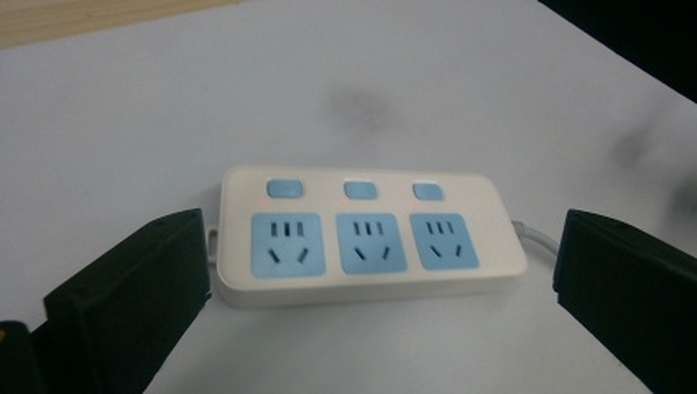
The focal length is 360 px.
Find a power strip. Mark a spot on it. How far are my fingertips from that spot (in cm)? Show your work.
Where the fingertips would meet: pixel (379, 220), depth ~ 11.4 cm
Power strip: pixel (334, 235), depth ~ 18.2 cm
Forward = object depth - fingertip depth = 18.2 - 11.4 = 6.8 cm
Right of the fingertips ~ -1.7 cm
Down from the fingertips ~ 1.2 cm
Total distance = sqrt(forward**2 + right**2 + down**2) = sqrt(6.8**2 + (-1.7)**2 + 1.2**2) = 7.1 cm
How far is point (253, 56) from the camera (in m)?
0.29
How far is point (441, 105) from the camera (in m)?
0.31
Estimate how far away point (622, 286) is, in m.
0.07
